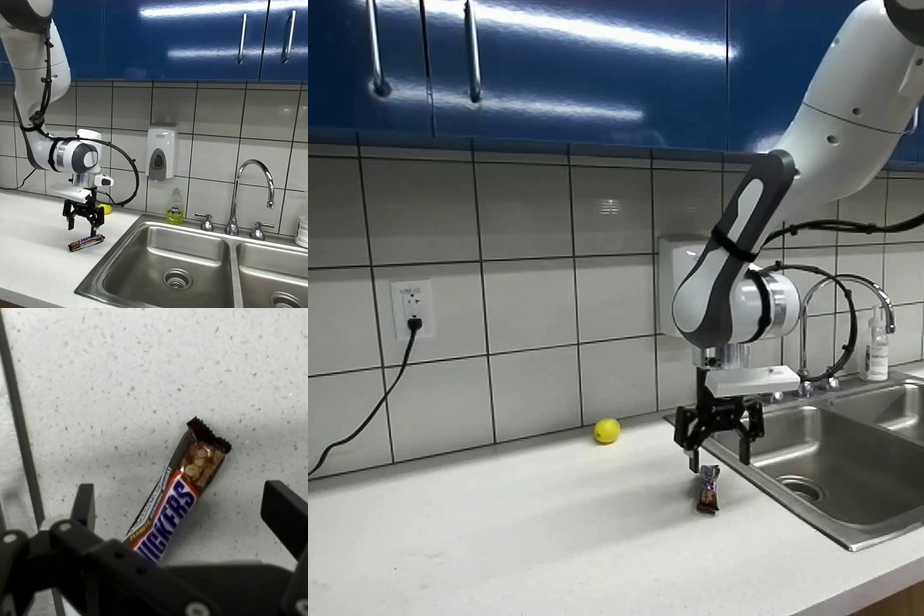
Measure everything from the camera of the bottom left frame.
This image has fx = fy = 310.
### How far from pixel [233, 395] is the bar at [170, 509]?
8.7 cm.

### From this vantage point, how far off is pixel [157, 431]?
21.6 cm.

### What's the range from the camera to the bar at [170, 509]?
20.3 cm.

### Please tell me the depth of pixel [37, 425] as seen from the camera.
20.2 cm.

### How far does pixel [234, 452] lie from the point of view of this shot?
22.9 cm.

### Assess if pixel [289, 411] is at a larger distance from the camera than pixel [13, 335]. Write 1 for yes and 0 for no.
1

